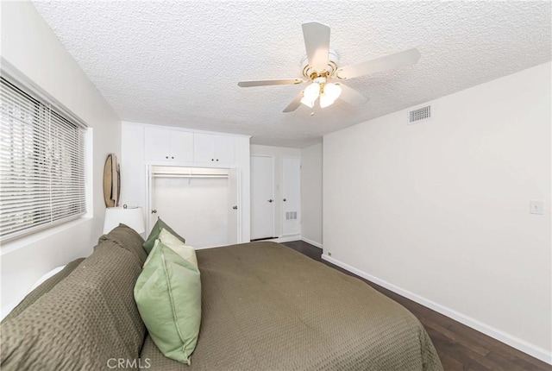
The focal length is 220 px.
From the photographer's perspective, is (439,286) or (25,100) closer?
(25,100)

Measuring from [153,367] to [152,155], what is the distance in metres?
2.93

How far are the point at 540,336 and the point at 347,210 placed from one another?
214 centimetres

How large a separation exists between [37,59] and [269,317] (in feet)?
6.09

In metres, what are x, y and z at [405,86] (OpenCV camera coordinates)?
(1.22, -0.93, 2.06)

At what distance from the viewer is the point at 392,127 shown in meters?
2.78

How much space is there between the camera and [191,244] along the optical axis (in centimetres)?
399

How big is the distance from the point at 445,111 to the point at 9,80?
3260 millimetres

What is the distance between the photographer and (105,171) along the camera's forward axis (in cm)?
222

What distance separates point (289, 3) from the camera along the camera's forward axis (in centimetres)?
112

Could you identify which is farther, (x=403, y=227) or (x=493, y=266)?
(x=403, y=227)

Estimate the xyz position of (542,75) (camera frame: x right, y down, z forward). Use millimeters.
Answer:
(2068, -854, 1699)

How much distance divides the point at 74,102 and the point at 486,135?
341cm

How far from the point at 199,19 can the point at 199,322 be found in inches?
63.1

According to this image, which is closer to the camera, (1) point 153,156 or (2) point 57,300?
(2) point 57,300

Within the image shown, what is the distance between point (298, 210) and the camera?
528cm

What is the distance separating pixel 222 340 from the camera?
106cm

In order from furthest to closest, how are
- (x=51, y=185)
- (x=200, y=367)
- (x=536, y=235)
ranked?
(x=536, y=235)
(x=51, y=185)
(x=200, y=367)

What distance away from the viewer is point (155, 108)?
2562 mm

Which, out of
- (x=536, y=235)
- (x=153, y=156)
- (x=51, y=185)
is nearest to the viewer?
(x=51, y=185)

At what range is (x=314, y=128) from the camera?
3.49 metres

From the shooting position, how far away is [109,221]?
201 cm

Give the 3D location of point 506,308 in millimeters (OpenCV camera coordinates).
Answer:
(1991, 1060, 1887)
